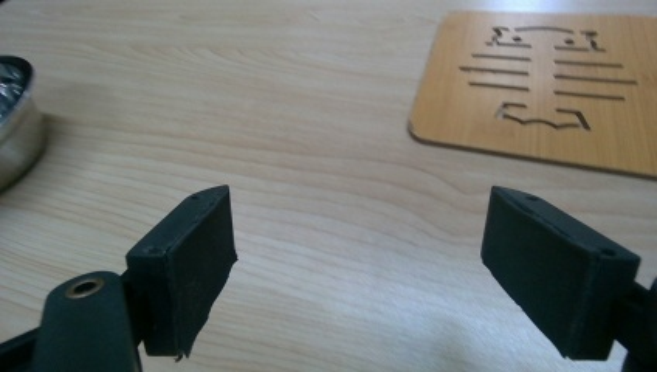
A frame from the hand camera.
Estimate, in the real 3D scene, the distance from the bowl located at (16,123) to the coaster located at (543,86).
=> About 32.5 centimeters
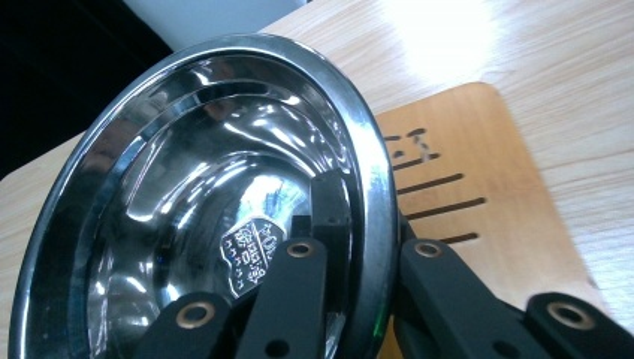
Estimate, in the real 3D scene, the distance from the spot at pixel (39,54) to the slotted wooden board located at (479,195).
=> About 135.9 centimeters
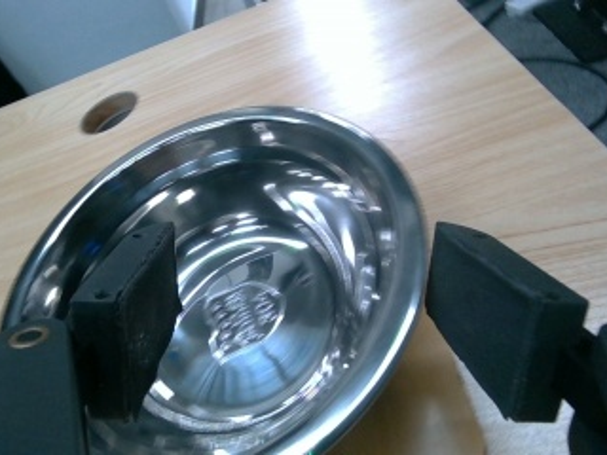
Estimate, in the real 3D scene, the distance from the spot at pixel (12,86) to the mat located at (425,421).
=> About 172.2 centimeters
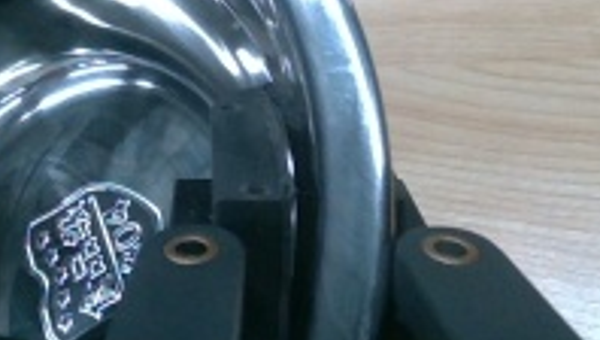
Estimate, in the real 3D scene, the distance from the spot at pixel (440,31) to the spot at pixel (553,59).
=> About 3.4 centimeters
